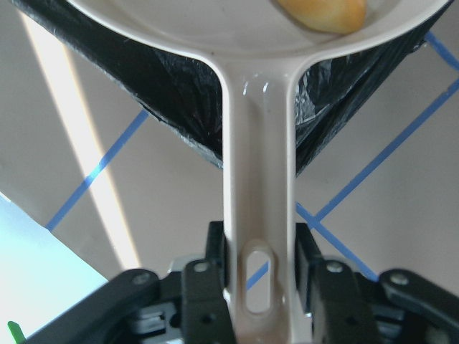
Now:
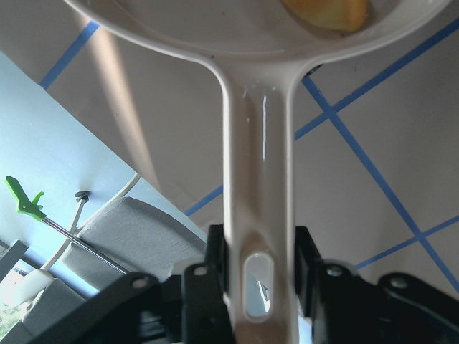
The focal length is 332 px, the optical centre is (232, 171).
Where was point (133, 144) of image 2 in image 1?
hidden
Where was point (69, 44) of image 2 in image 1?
[73, 191]
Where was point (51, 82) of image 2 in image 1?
[57, 225]
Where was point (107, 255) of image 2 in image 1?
out of view
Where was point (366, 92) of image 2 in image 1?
[342, 200]
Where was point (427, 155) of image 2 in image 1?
[417, 251]
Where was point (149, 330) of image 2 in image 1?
on the gripper
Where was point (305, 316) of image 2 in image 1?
on the gripper
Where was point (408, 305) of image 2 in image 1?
on the gripper
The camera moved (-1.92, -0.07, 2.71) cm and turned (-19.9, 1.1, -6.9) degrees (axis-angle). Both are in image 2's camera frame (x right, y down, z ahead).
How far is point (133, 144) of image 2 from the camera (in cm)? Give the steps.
Match in image 1: hidden, so can't triangulate
Depth: about 41.1 cm
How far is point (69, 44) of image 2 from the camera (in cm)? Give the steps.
Match in image 1: (73, 191)
Lens distortion: small
Without the rotation = (73, 191) rotated by (19.9, -1.1, 6.9) degrees = (62, 51)
Parallax in x = 62 - 69 = -7 px, too small to triangulate
Depth: about 36.0 cm
